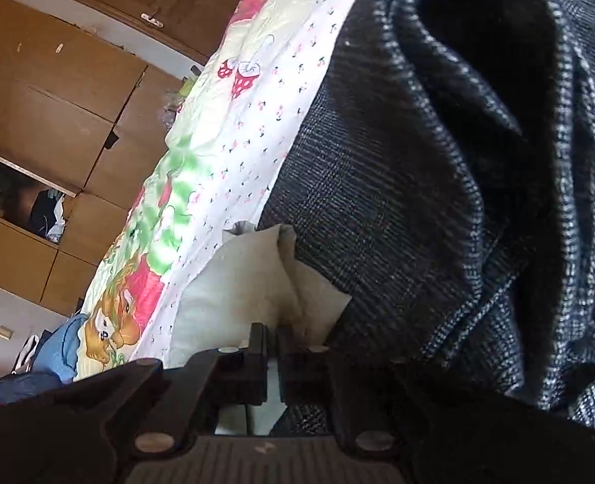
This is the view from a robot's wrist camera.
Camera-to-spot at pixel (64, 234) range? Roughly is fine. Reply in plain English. The z-distance from the camera to the spot at pixel (64, 234) is 195 cm.
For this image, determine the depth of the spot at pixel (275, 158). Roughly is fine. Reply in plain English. The spot at pixel (275, 158) appears at a camera distance of 34 cm.
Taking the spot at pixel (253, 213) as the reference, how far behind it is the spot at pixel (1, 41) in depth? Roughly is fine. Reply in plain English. The distance from the camera to the spot at pixel (1, 41) exceeds that to the spot at pixel (253, 213) by 108 cm.
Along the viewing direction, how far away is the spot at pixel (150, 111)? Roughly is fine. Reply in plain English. The image puts the spot at pixel (150, 111) at a depth of 195 cm.
